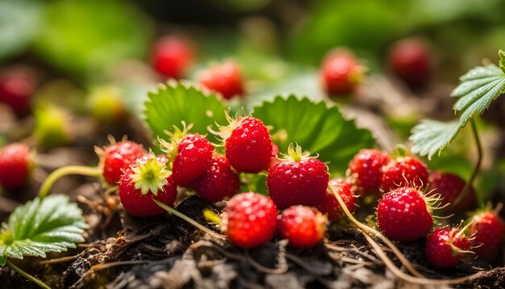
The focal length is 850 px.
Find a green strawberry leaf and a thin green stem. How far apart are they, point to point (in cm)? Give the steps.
Green strawberry leaf: at (315, 129), depth ≈ 20.9 cm
Thin green stem: at (376, 234), depth ≈ 18.1 cm
Gap in the image plane ≈ 2.5 cm
Depth gap = 20.9 - 18.1 = 2.8 cm
Distance = √(gap in the image plane² + depth gap²) = √(2.5² + 2.8²) = 3.8 cm
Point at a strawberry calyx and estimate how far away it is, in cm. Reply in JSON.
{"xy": [149, 175], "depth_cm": 18.0}
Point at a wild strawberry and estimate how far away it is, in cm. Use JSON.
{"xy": [298, 180], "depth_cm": 18.1}
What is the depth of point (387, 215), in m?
0.18
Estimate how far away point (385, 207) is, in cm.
18.2
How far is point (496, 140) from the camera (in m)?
0.26
